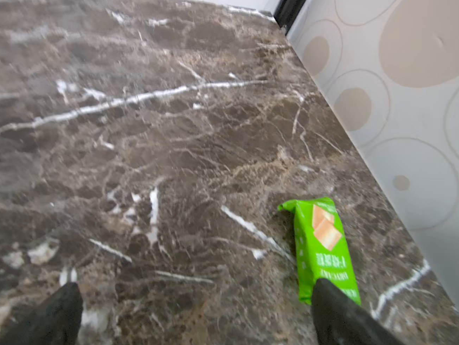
(1) Say whether the green snack packet at column 321, row 248 is left of the gripper. Reply YES or NO.
Solution: NO
(2) how far forward must the claw go to be level with the green snack packet at column 321, row 248
Solution: 5.9 centimetres
